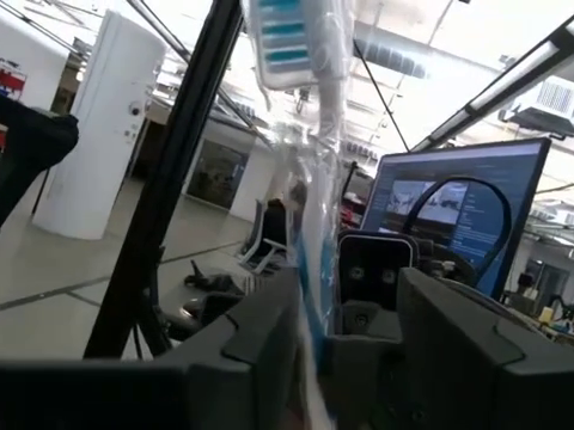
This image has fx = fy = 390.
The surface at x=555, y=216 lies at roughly 4.98 m from the camera.
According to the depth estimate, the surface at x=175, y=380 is 0.04 m from the camera.
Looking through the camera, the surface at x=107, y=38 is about 3.86 m away.
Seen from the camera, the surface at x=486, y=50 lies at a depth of 3.39 m.
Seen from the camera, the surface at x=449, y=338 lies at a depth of 0.07 m.
